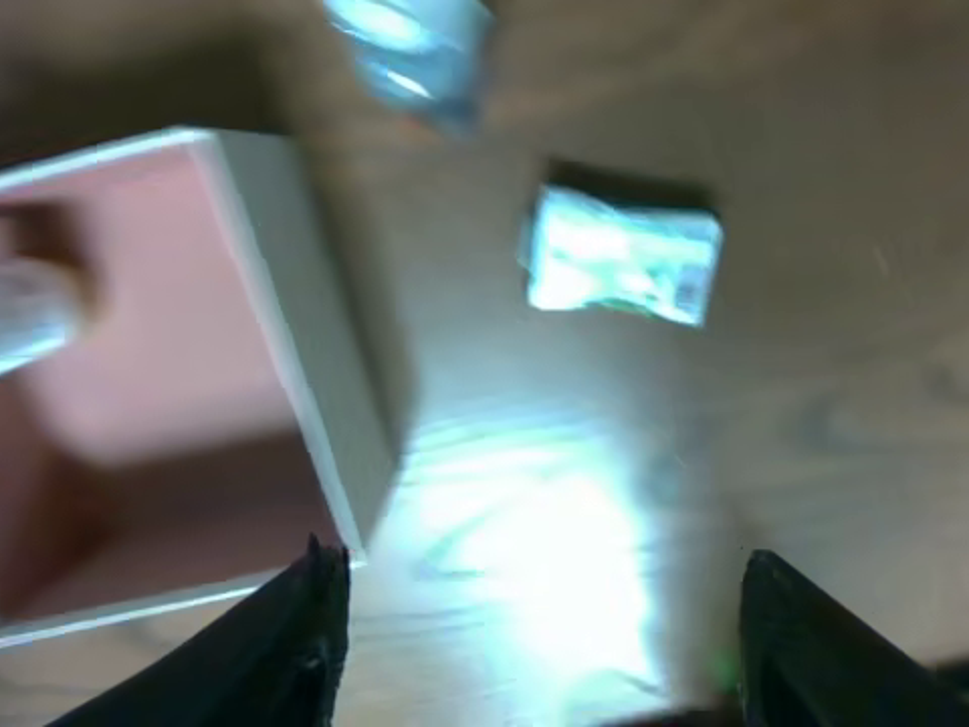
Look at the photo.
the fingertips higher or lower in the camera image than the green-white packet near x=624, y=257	lower
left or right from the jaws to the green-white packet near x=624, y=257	right
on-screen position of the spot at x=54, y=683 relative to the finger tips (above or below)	below
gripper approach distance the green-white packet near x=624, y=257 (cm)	22.9
